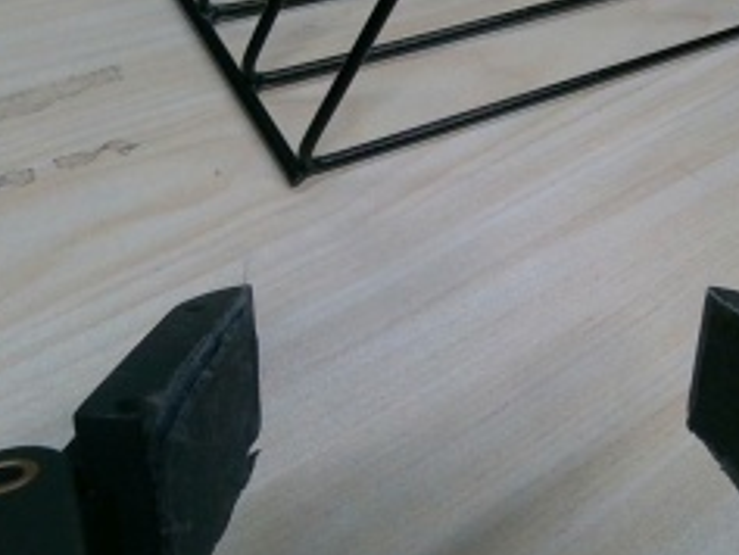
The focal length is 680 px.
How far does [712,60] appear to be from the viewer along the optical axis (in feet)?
0.697

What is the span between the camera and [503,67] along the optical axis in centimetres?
20.0

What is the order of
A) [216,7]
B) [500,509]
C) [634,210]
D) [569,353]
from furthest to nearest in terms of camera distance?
[216,7]
[634,210]
[569,353]
[500,509]

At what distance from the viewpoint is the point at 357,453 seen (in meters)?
0.129

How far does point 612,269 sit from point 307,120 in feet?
0.285

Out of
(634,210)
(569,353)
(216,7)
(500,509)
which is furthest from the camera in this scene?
(216,7)

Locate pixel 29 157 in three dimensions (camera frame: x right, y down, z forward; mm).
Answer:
(-79, -28, 163)

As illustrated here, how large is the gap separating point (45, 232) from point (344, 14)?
10.8cm

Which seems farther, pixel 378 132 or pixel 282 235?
pixel 378 132

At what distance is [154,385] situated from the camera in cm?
7.2

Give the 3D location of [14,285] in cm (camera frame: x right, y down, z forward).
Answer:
(-7.3, 0.2, 14.4)

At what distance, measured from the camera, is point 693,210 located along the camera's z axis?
0.174m

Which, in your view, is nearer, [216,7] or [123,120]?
[123,120]

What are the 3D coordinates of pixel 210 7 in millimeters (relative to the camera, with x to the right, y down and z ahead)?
(-44, -76, 195)

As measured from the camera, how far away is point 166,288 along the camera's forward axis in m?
0.146

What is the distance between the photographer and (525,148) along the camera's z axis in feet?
0.594

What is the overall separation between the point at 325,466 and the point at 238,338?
48mm

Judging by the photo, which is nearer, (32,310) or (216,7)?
(32,310)

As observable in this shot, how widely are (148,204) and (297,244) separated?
0.117 feet

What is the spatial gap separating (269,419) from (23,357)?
0.162 feet

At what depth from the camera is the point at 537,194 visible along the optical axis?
0.563ft

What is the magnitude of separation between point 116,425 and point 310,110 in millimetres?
129

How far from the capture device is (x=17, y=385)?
0.432ft
